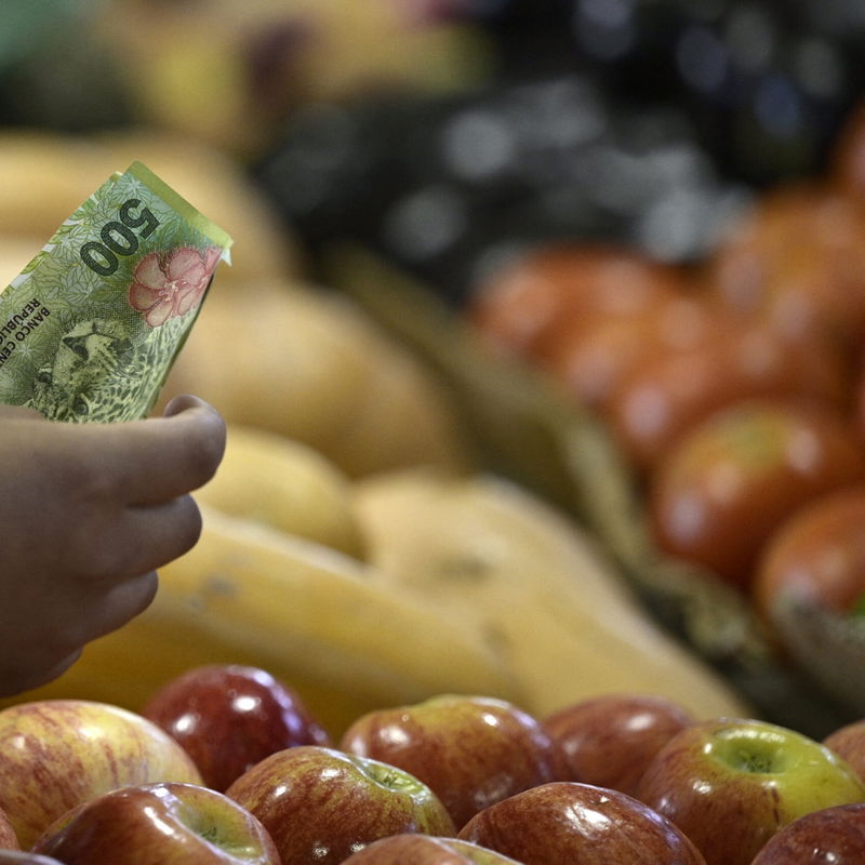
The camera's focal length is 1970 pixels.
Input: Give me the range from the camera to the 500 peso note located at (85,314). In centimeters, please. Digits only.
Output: 53.4
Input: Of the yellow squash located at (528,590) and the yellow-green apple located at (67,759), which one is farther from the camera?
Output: yellow squash
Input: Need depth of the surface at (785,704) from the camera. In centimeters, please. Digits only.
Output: 80.6
